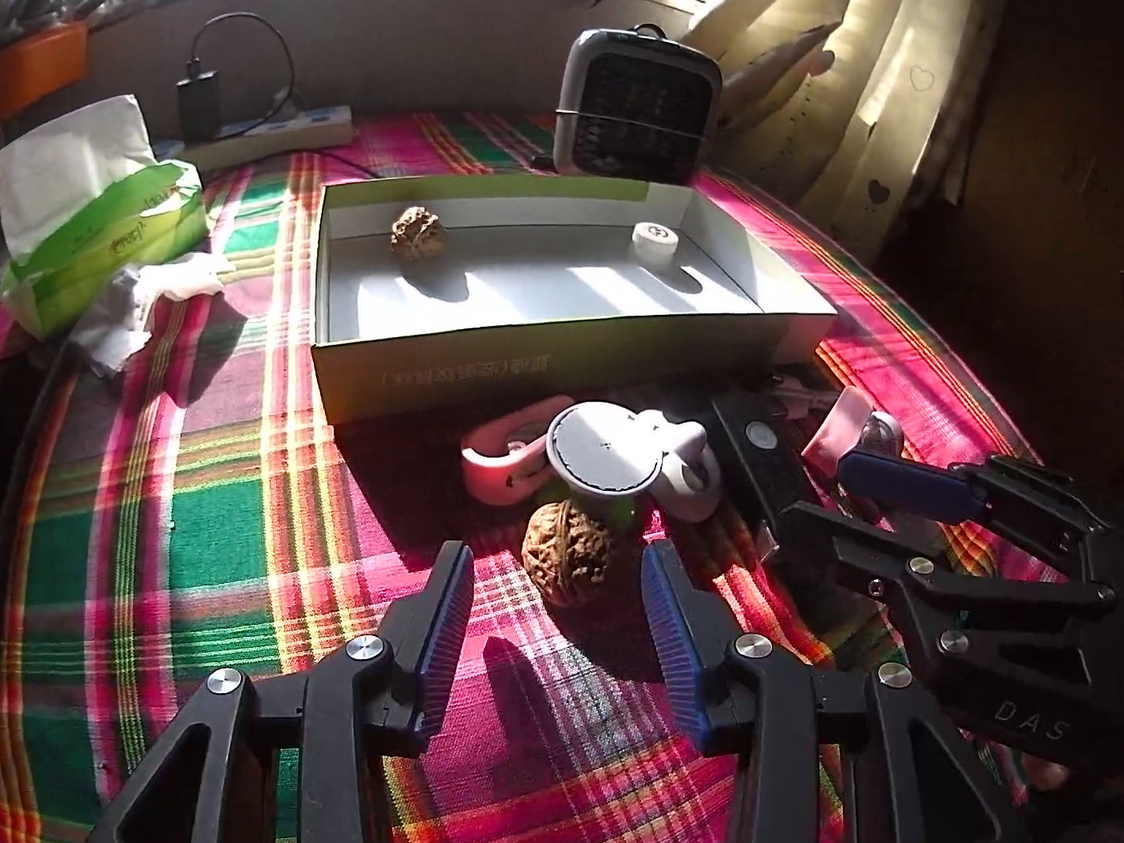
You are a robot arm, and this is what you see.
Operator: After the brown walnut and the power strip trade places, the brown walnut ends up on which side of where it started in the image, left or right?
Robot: Left.
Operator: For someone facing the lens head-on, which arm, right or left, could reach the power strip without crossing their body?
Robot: Right.
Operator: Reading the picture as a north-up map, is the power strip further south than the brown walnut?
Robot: No.
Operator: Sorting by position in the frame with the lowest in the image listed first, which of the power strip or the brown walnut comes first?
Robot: The brown walnut.
